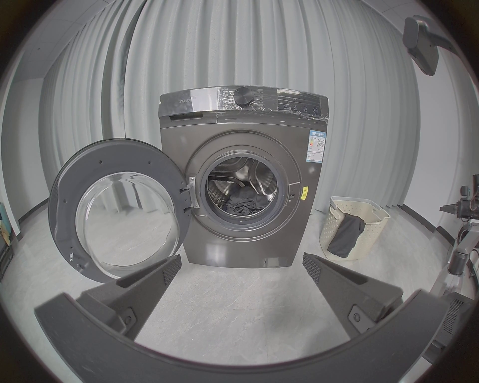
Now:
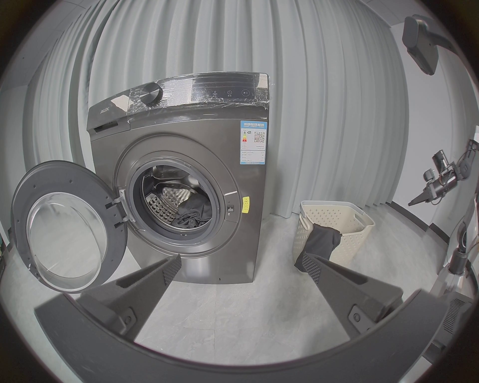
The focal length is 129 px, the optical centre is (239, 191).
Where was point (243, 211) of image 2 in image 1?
[302, 198]
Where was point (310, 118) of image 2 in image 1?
[336, 124]
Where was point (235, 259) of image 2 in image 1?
[284, 242]
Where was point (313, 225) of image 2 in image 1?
[345, 214]
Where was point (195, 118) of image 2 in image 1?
[278, 123]
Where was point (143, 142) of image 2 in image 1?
[227, 136]
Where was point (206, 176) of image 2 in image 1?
[277, 169]
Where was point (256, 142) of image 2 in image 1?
[318, 146]
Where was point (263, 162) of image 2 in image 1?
[320, 161]
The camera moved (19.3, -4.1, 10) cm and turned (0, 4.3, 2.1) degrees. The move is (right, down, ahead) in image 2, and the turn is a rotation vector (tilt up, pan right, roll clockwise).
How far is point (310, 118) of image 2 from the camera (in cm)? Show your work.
Same point in image 1: (336, 124)
Lens distortion: too large to triangulate
Depth by eye: about 80.1 cm
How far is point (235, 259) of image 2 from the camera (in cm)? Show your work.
Same point in image 1: (284, 242)
Lens distortion: too large to triangulate
Depth by eye: about 47.7 cm
